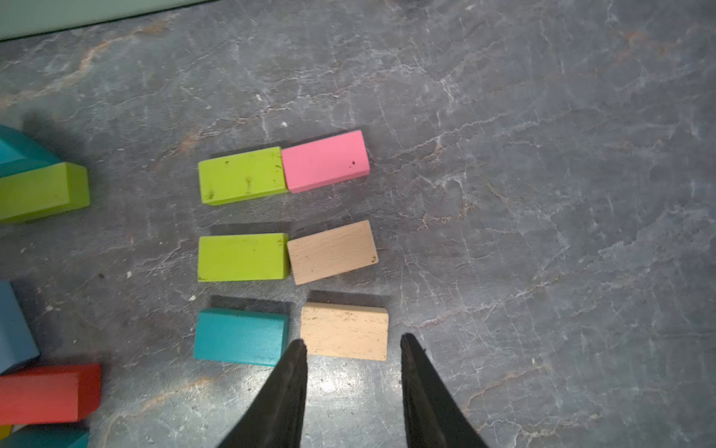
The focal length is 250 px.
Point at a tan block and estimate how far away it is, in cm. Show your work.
Location: (333, 251)
Edges: (290, 264), (374, 241)
Size in the image = √((374 − 290)² + (264 − 241)²) = 87 px
Physical size ≈ 6.0 cm
Distance = focal length × physical size / size in the image = 250 × 6.0 / 87 = 17.2 cm
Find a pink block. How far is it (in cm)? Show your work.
Location: (325, 161)
Edges: (284, 172), (366, 151)
Size in the image = √((366 − 284)² + (172 − 151)²) = 85 px
Physical size ≈ 6.0 cm
Distance = focal length × physical size / size in the image = 250 × 6.0 / 85 = 17.6 cm
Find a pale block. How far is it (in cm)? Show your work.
Location: (344, 330)
Edges: (300, 327), (387, 335)
Size in the image = √((387 − 300)² + (335 − 327)²) = 87 px
Physical size ≈ 6.0 cm
Distance = focal length × physical size / size in the image = 250 × 6.0 / 87 = 17.2 cm
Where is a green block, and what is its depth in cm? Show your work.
Location: (241, 174)
Edges: (199, 185), (283, 169)
Size in the image = √((283 − 199)² + (185 − 169)²) = 86 px
Physical size ≈ 6.1 cm
Distance = focal length × physical size / size in the image = 250 × 6.1 / 86 = 17.7 cm
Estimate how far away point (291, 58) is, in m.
0.204
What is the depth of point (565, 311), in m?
0.180
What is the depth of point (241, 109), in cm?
20.1
